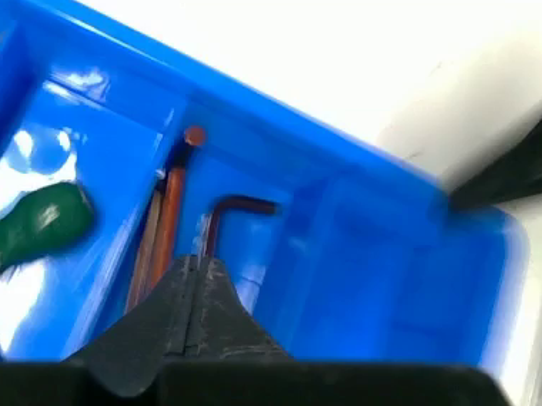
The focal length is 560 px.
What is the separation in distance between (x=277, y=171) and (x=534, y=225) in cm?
20.0

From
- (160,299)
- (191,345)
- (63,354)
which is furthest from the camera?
(63,354)

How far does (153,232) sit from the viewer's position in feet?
0.953

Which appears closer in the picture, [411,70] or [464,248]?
[464,248]

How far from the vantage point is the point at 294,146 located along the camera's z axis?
0.870ft

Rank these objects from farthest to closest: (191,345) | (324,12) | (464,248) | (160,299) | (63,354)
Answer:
1. (324,12)
2. (464,248)
3. (63,354)
4. (160,299)
5. (191,345)

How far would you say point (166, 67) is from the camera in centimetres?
23.4

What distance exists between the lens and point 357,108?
14.16 inches

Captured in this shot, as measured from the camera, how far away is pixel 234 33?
33.6cm

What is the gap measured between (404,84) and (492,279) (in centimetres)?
15.3

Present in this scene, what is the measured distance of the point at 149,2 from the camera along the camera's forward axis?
0.320 m

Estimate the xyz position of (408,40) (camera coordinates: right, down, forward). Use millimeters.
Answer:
(91, -108, 383)

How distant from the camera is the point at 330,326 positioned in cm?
32.5

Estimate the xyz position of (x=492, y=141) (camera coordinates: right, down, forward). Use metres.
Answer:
(0.150, -0.042, 0.394)

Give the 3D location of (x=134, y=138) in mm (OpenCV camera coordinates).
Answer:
(-75, -35, 301)

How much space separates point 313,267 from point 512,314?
6.93 inches

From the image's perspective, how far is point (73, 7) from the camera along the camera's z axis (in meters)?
0.223

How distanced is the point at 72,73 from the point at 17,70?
0.085 feet

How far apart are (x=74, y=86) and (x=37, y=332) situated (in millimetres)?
127

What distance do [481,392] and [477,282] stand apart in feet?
0.862

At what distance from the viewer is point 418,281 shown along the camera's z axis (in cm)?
32.6

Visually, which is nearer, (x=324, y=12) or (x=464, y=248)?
(x=464, y=248)
